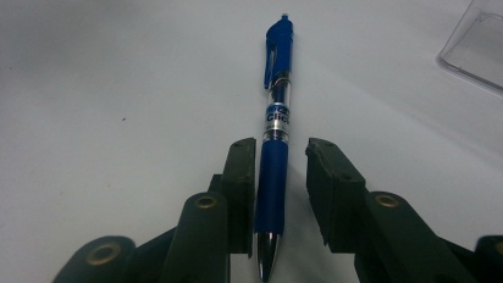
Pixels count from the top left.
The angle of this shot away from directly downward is 32 deg.
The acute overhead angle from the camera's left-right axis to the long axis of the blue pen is 85 deg.
